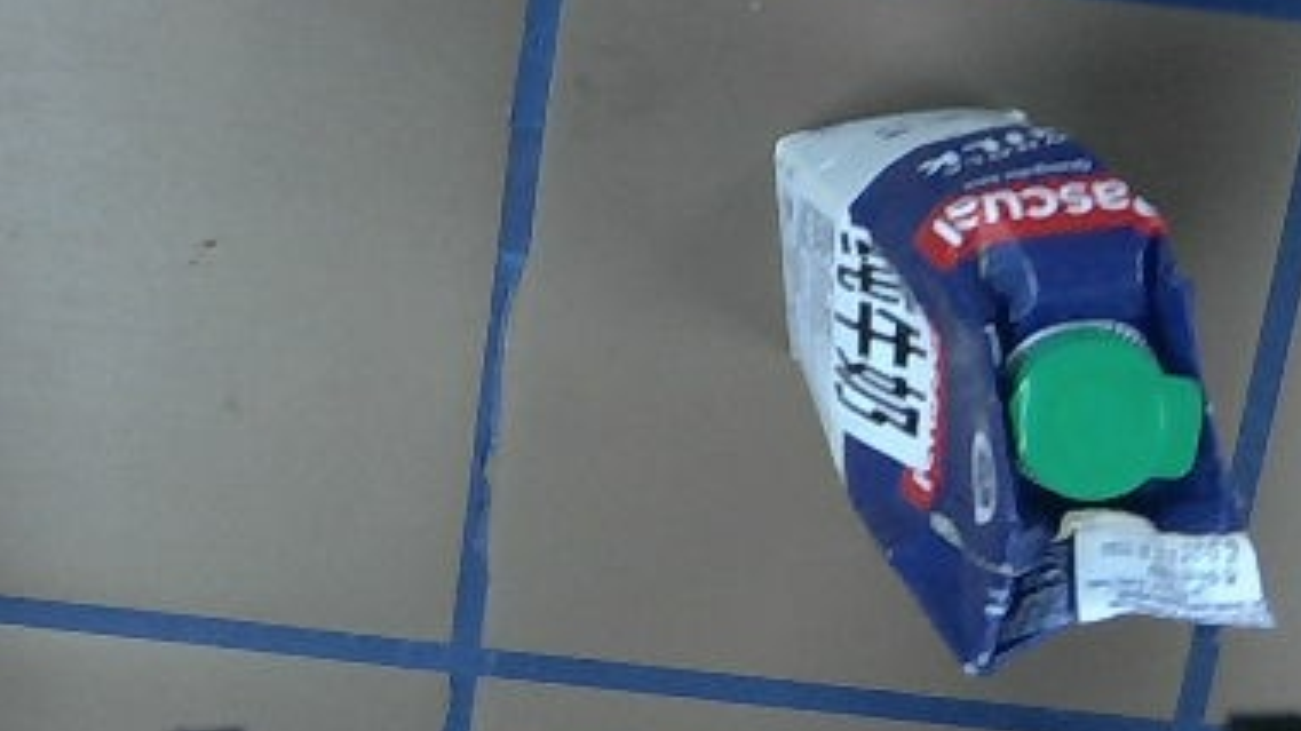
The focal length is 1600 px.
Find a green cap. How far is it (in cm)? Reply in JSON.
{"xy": [1107, 423], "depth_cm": 29.8}
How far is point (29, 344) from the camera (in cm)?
49.4
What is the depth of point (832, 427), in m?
0.398
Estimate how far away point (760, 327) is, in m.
0.493
